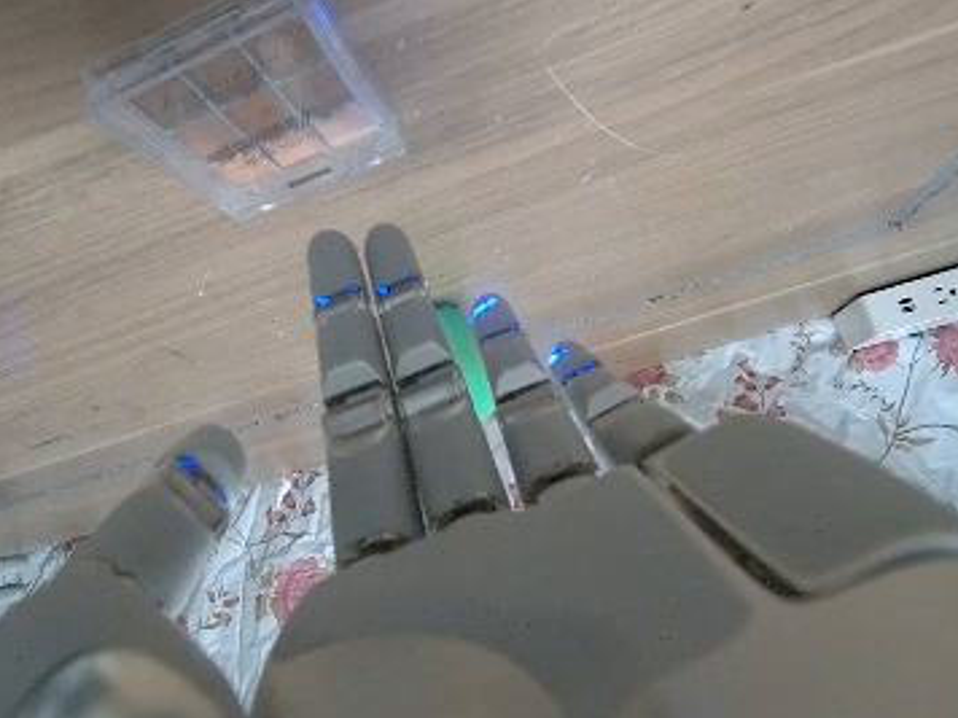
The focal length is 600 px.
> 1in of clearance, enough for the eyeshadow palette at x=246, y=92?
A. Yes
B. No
B
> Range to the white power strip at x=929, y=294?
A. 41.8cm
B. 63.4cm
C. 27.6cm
B
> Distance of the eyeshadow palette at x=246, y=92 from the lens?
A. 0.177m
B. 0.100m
A
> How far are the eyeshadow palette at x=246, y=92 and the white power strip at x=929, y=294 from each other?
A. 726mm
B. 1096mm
A
